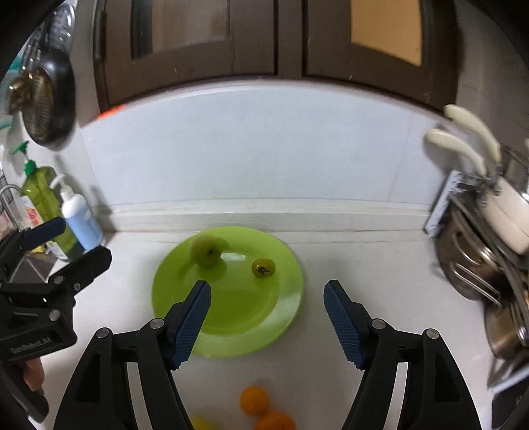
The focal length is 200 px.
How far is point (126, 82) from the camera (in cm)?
24.1
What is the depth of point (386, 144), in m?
0.274
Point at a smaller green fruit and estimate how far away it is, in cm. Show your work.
Position in the image: (263, 268)
Edge pixels: (251, 268), (275, 268)
Apparent span = 275 - 251 = 24 px
Actual span ~ 3.4 cm
Distance = focal length * actual span / apparent span = 200 * 3.4 / 24 = 28.3 cm
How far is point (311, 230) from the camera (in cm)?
37.8
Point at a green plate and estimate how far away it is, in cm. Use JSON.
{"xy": [250, 311], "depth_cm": 25.7}
